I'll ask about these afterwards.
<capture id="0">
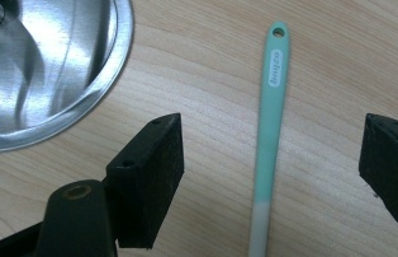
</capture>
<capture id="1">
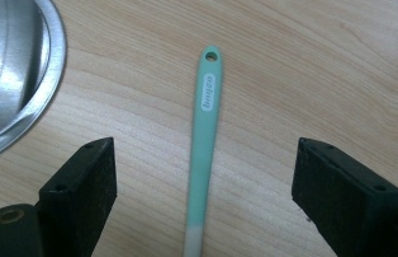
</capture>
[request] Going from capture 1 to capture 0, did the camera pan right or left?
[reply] left
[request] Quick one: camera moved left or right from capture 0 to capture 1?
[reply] right
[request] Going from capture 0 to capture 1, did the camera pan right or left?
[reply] right
